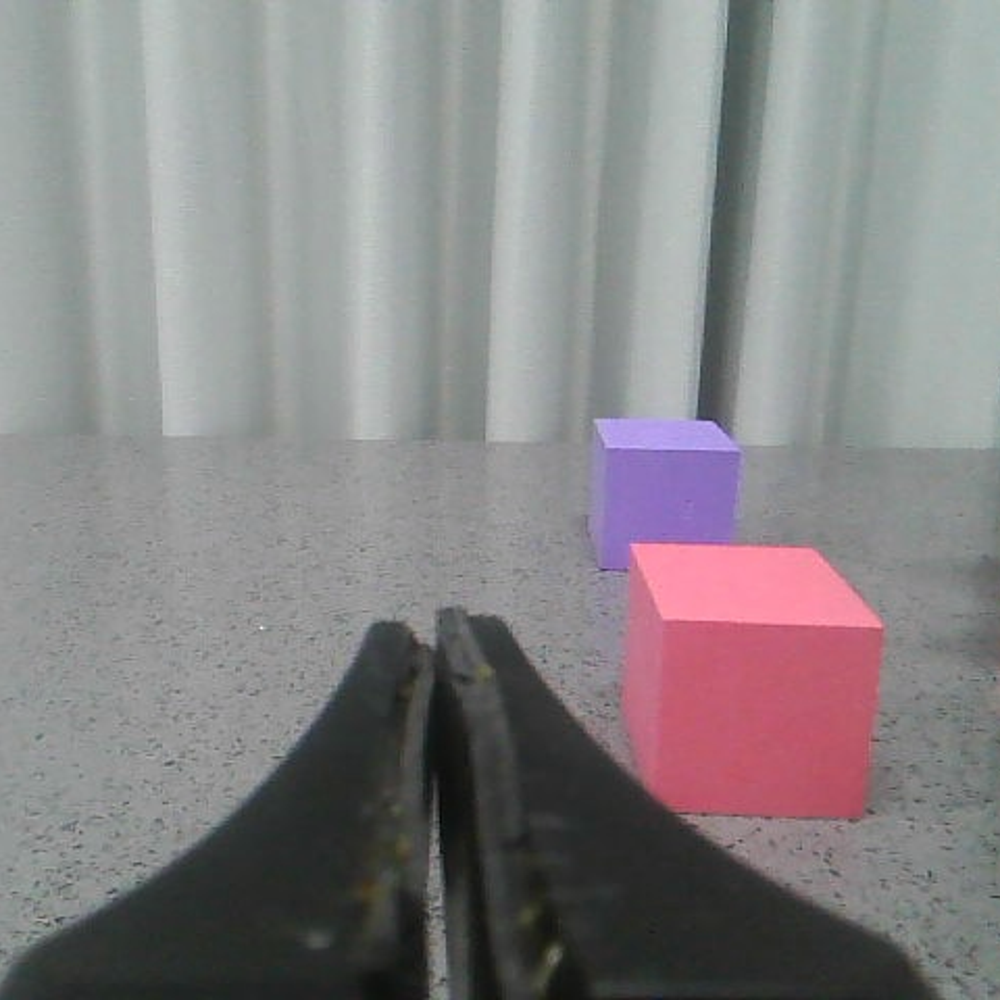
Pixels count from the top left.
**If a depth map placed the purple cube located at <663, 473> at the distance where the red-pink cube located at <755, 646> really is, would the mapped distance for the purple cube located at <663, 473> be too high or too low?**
too low

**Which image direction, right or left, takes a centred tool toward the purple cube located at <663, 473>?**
right

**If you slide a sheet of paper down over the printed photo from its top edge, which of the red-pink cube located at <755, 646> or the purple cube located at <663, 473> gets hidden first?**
the purple cube

